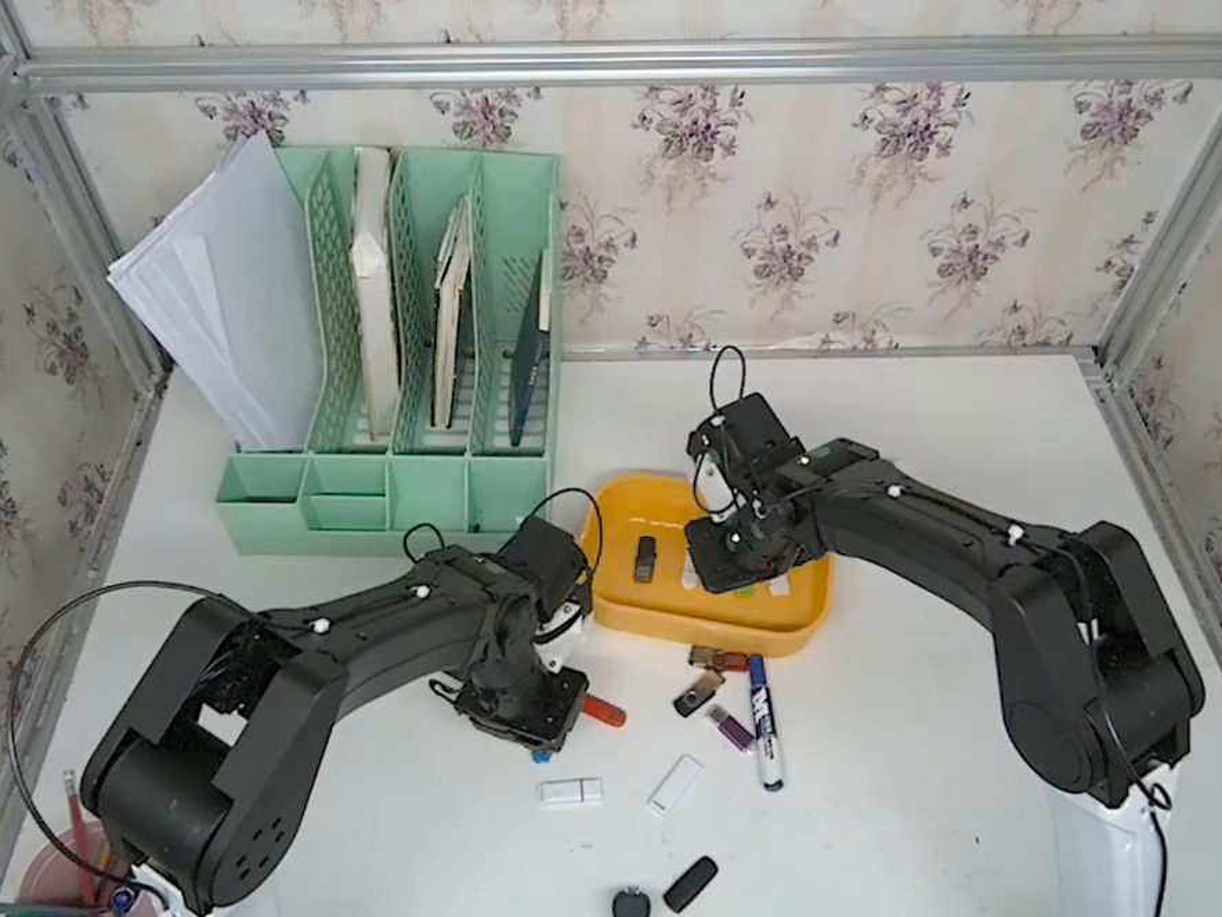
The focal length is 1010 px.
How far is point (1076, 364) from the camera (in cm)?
124.4
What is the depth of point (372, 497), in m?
1.024
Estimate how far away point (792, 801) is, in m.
0.891
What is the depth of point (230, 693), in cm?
53.2
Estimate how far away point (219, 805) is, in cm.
48.0
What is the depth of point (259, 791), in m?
0.480
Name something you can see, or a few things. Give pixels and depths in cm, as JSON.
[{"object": "beige notebook in organizer", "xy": [454, 255], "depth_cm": 102.7}, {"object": "white paper stack", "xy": [223, 278], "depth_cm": 96.5}, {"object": "black oval usb drive", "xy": [691, 881], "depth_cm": 83.5}, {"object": "white book in organizer", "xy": [380, 364], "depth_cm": 104.4}, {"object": "purple usb drive", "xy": [726, 725], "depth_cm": 92.7}]
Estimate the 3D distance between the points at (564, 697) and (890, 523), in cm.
32.2
